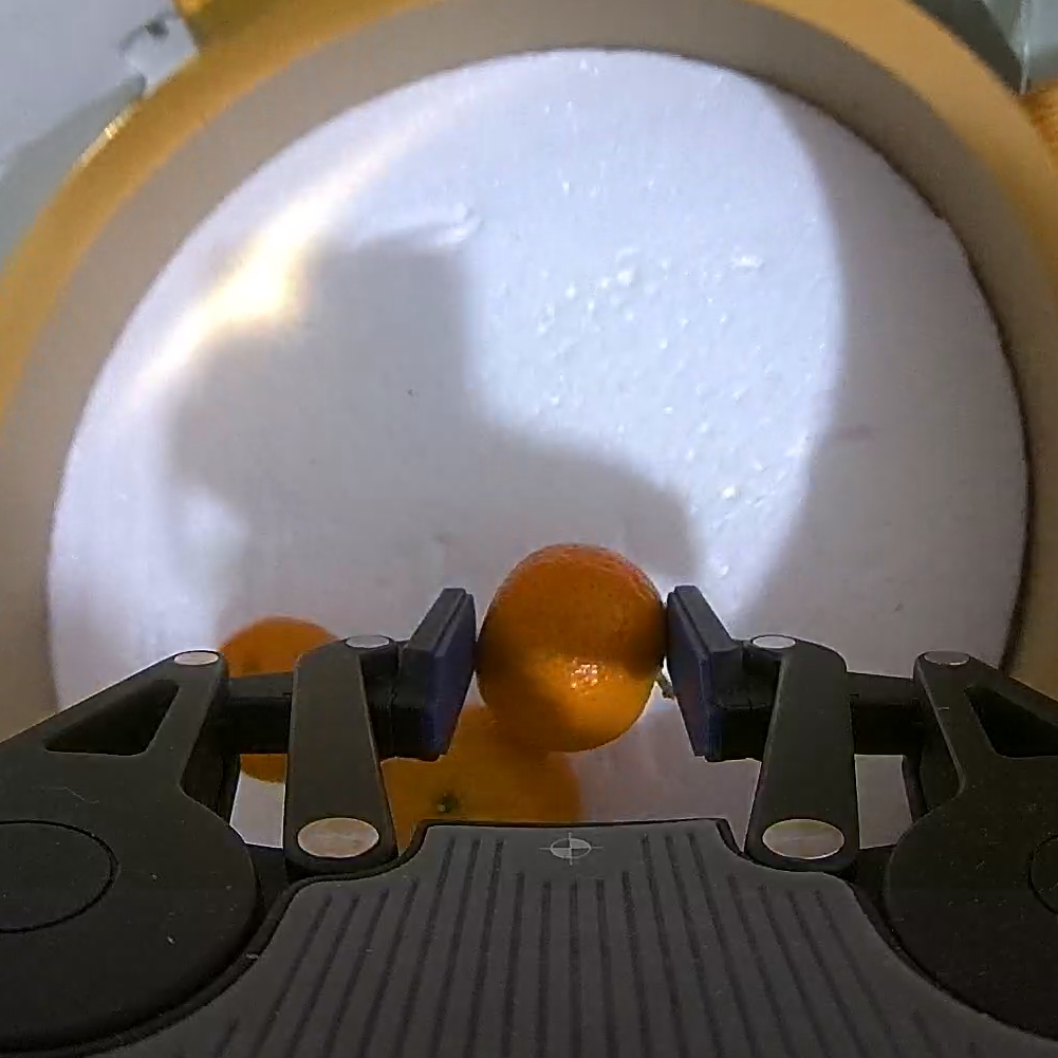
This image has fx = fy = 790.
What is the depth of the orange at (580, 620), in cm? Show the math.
Real size ≈ 3.7 cm
Opposite edges: (534, 746), (606, 550)
Apparent size = √((606 - 534)² + (746 - 550)²) = 209 px
Distance from the camera = focal length · real size / apparent size = 790 · 3.7 / 209 = 14.0 cm
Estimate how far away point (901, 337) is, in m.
0.203
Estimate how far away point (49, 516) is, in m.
0.277
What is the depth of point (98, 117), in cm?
42.3
